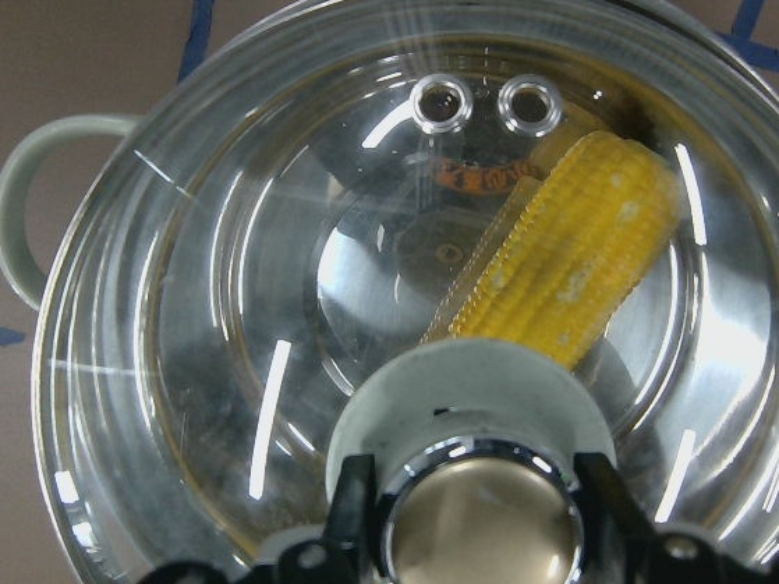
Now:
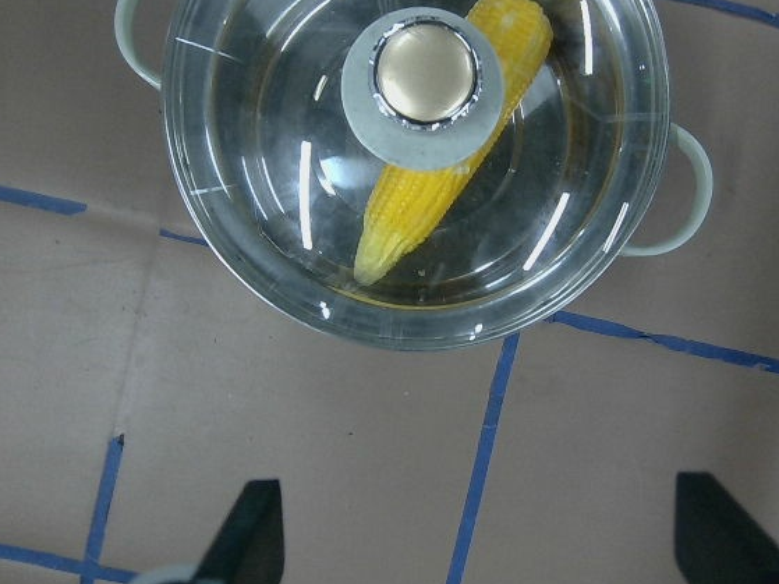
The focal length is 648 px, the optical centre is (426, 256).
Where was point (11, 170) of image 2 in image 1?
out of view
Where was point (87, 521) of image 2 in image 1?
out of view
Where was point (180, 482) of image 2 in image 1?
out of view
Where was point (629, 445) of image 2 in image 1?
out of view
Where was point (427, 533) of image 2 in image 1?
out of view
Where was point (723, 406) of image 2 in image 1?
out of view
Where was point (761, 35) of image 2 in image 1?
out of view
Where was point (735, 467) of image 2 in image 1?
out of view
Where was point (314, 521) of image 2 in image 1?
out of view
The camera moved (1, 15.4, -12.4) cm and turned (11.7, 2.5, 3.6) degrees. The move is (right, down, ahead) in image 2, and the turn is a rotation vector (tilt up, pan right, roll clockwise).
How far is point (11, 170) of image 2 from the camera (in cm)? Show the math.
In image 1: out of view, so can't triangulate
Depth by eye: about 42.9 cm
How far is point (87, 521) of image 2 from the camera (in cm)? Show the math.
In image 1: out of view, so can't triangulate
Depth by eye: about 43.5 cm
